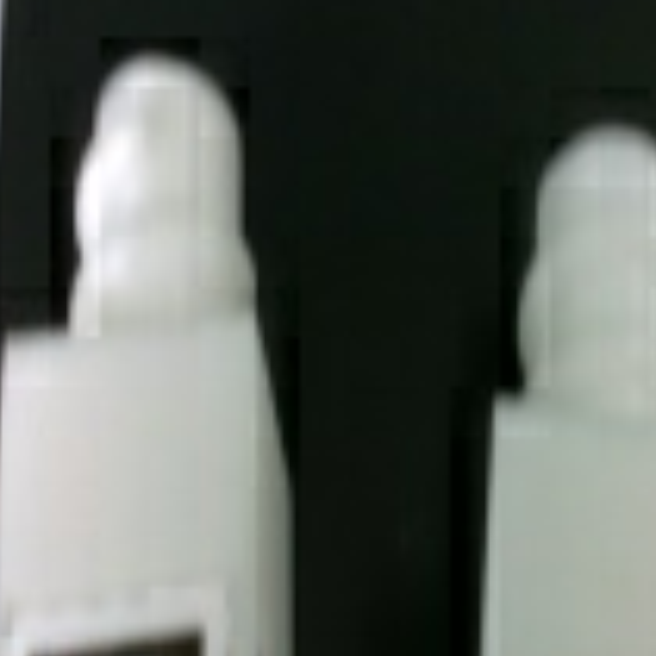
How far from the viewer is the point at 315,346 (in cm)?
15.2

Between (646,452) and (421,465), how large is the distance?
0.04 metres

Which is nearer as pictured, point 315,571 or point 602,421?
point 602,421

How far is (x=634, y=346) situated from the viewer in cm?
11.9

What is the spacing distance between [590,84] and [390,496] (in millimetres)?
52

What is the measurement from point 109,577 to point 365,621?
1.62 inches

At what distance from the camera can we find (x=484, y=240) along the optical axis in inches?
6.07

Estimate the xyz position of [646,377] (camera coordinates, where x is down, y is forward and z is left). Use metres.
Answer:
(0.003, 0.117, -0.039)

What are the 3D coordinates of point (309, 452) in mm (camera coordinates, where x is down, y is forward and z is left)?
(11, 147, 3)

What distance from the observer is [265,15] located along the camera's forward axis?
0.17 m

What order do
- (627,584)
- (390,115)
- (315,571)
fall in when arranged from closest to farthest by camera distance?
(627,584) < (315,571) < (390,115)

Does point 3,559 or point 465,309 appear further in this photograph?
point 465,309

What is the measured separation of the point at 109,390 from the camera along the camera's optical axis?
118mm

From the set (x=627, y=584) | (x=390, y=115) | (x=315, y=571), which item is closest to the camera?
(x=627, y=584)

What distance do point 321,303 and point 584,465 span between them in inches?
2.22

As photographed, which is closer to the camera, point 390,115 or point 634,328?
point 634,328

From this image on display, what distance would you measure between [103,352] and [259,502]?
0.070 feet

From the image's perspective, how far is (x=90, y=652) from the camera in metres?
0.11

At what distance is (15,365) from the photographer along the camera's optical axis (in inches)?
4.77

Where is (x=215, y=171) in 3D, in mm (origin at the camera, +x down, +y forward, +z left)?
(-12, 137, 15)

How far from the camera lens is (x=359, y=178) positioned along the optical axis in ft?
0.53

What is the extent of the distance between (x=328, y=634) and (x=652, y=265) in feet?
0.17

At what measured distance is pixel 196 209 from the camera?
0.13 meters
